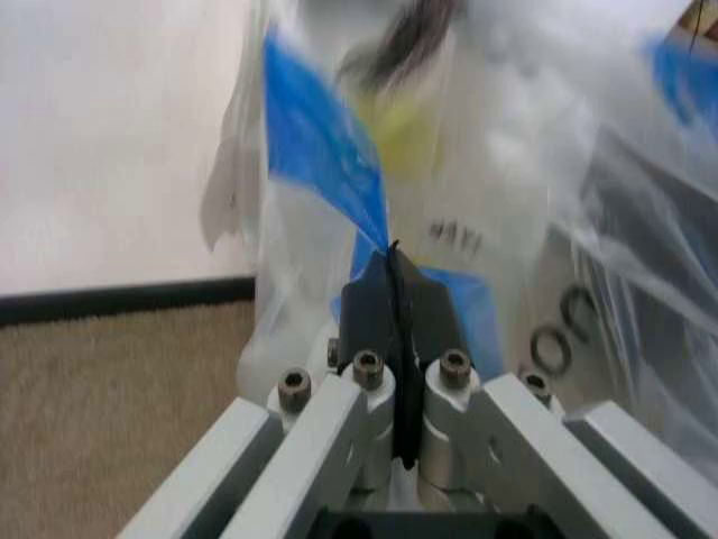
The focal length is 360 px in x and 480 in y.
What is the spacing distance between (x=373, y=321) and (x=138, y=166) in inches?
16.37

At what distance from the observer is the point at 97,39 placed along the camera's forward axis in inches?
12.75

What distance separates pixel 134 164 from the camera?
41.3 cm

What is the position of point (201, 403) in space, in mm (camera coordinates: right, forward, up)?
(-243, 562, -154)

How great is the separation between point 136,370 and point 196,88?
352mm

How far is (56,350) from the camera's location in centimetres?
52.7

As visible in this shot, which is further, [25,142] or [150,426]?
[150,426]

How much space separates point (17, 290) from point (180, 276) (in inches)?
7.70

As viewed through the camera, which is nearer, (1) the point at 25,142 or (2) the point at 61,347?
(1) the point at 25,142

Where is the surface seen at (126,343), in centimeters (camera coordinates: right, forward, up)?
(-36.2, 56.4, -8.4)

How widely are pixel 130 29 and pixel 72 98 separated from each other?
83 millimetres

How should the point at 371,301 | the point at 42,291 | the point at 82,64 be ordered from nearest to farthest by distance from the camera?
the point at 371,301
the point at 82,64
the point at 42,291

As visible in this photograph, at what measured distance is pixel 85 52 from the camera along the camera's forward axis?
327 millimetres

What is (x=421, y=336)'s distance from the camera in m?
0.102

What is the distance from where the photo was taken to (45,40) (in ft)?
1.026

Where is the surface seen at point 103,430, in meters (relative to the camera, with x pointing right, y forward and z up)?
(-0.356, 0.504, -0.167)

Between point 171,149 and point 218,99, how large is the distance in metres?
0.075

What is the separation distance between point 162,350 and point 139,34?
37.2 centimetres

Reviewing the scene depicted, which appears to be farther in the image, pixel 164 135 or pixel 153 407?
pixel 153 407

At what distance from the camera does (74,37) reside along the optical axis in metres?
0.318

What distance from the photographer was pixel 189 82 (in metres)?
0.374

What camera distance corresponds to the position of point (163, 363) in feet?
1.866

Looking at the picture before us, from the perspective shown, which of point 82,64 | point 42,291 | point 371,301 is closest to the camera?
point 371,301
